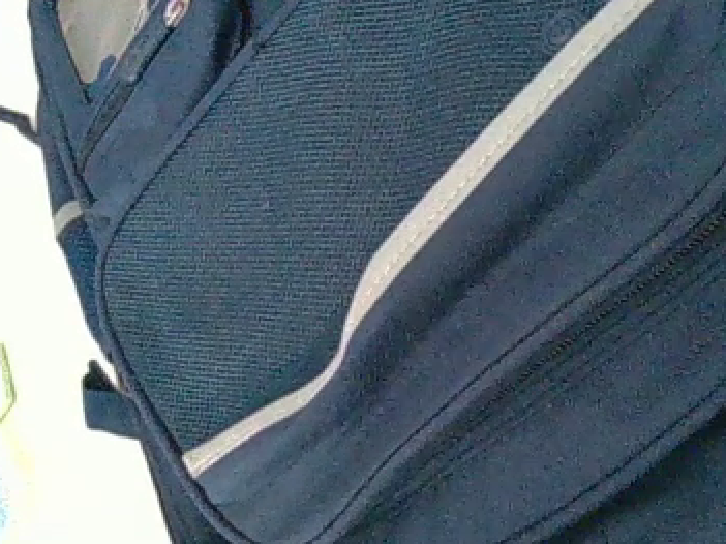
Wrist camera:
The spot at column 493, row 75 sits 9 in from the camera.
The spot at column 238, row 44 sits 12 in from the camera.
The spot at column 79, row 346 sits 20 in from the camera.
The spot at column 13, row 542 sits 20 in from the camera.
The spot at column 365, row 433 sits 9 in from the camera.
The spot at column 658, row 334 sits 8 in from the camera.
